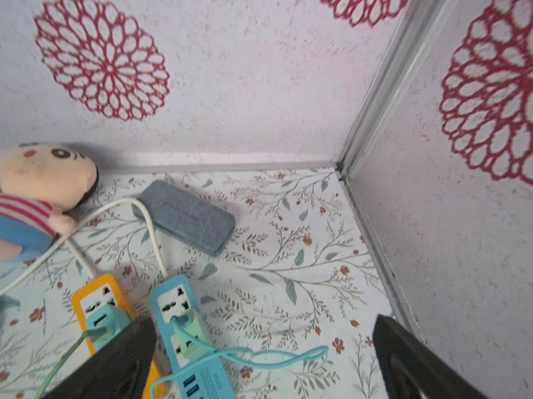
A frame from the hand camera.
L/R of the teal plug seen at (111,319) w.r.t. gripper	left
pre-approach gripper alignment for the blue power strip	left: 69 millimetres, down: 203 millimetres
the teal plug seen at (111,319) approach depth from the fingertips	98 millimetres
